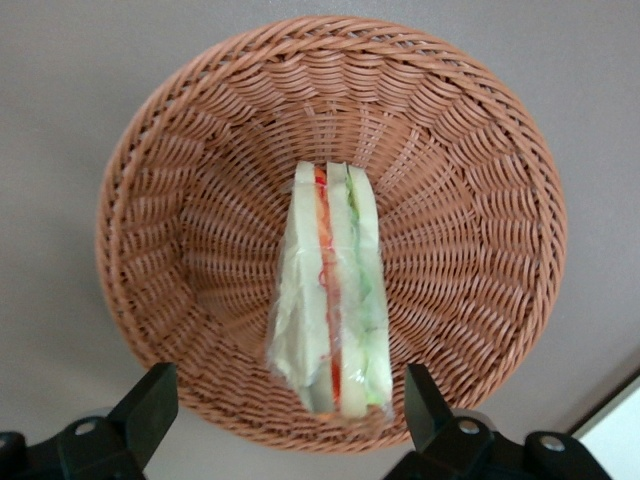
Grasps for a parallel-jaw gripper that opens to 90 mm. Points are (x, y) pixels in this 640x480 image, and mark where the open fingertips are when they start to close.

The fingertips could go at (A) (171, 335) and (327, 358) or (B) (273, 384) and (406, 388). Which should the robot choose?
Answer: B

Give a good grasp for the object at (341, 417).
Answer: [[271, 376], [409, 382]]

